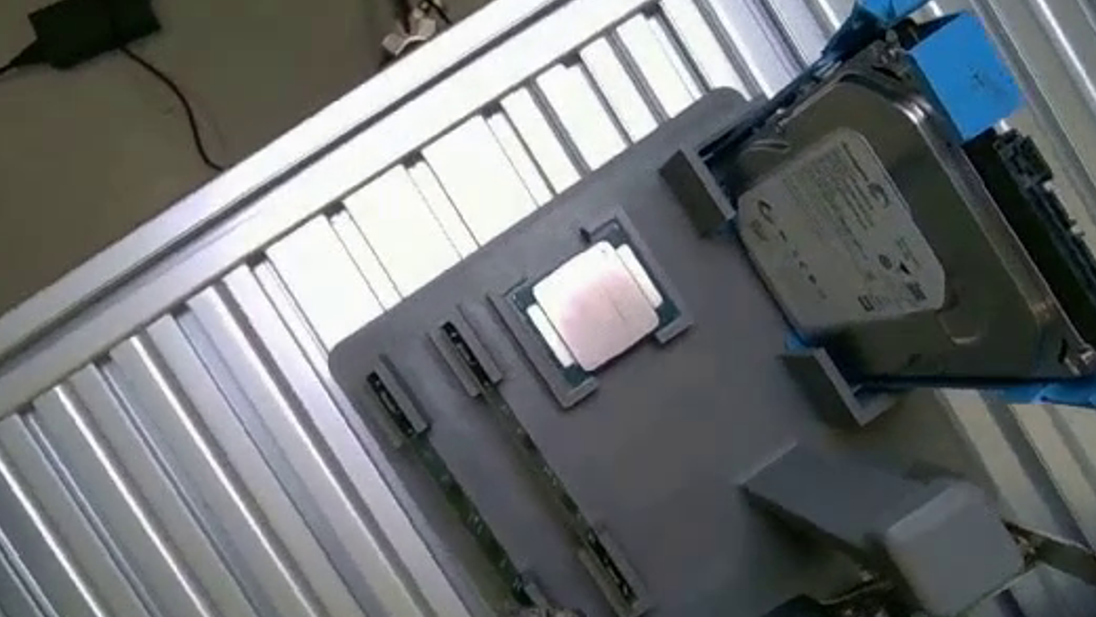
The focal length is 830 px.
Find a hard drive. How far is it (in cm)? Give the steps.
Pixel: (901, 239)
Opposite edges: (814, 79), (1003, 381)
Span in the image = √((1003 − 814)² + (381 − 79)²) = 356 px
Actual span ≈ 10.2 cm
Distance from the camera = focal length × actual span / span in the image = 830 × 10.2 / 356 = 23.8 cm
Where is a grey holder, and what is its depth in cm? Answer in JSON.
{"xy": [691, 449], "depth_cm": 34.9}
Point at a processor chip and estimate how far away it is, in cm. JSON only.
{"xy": [596, 310], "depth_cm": 33.3}
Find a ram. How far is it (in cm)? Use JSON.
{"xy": [484, 535], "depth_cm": 34.9}
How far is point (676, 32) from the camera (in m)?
0.35
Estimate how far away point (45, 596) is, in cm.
35.9
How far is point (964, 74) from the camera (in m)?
0.19
